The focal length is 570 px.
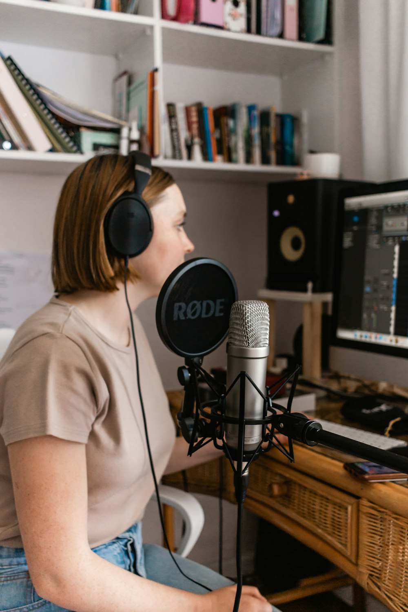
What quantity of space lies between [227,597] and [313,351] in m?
0.90

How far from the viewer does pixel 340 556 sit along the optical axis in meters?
1.04

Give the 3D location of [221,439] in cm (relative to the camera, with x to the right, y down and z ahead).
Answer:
(2, 13, 56)

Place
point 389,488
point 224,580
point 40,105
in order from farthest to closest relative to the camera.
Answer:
point 40,105
point 224,580
point 389,488

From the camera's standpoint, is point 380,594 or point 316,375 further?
point 316,375

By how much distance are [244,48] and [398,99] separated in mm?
516

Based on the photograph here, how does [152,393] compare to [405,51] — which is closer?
[152,393]

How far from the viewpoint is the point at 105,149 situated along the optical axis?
159 cm

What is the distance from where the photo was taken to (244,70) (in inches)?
79.4

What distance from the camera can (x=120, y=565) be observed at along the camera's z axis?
101cm

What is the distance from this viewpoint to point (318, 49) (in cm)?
181

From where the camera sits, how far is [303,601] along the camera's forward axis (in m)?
1.36

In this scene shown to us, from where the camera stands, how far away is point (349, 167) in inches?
71.8

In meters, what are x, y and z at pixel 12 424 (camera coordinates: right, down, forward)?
(-0.28, 0.17, 0.83)

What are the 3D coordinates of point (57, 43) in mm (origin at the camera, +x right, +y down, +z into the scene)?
(-431, -773, 1677)

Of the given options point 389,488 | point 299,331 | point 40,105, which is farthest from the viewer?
point 299,331

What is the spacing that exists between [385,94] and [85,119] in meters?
0.86

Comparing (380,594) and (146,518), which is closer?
(380,594)

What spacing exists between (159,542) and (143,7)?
1715mm

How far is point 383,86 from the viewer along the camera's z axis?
164cm

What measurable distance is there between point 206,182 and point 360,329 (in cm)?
86

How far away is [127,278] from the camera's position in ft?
3.61

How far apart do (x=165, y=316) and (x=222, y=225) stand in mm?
1438
